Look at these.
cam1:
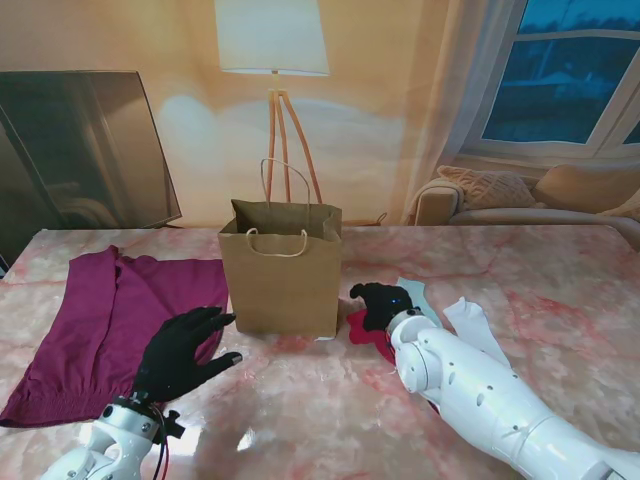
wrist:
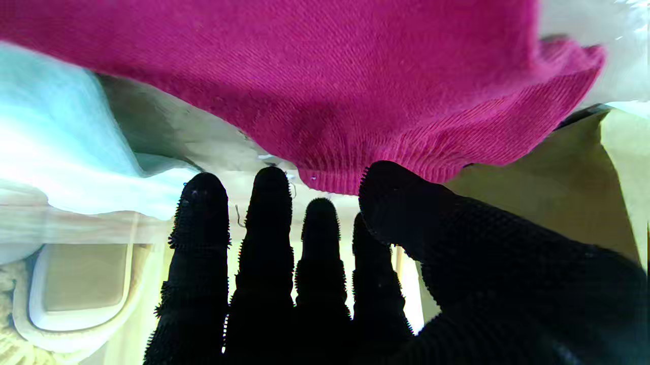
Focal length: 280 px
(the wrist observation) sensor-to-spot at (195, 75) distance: 6.4 centimetres
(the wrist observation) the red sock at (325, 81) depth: 7.1 centimetres
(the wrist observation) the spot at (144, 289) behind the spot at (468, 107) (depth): 30.0 centimetres
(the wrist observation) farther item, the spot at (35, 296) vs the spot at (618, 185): The spot at (35, 296)
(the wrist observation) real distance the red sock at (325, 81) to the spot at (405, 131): 3.0 centimetres
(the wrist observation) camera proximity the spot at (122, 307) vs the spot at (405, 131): The spot at (405, 131)
